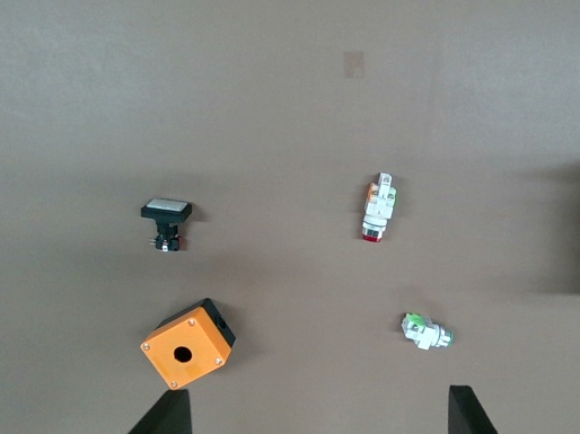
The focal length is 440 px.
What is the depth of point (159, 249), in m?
0.553
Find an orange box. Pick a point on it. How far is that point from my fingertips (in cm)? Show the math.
Where the fingertips would meet: at (322, 397), depth ≈ 16.4 cm
Orange box: at (190, 345), depth ≈ 51.5 cm
Ahead = object depth - fingertip depth = 51.5 - 16.4 = 35.1 cm
Right of the fingertips ≈ -17.9 cm
Down from the fingertips ≈ 7.1 cm
Total distance = sqrt(ahead^2 + right^2 + down^2) = sqrt(35.1^2 + (-17.9)^2 + 7.1^2) = 40.0 cm
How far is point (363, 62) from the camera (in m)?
0.506
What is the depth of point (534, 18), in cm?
50.0
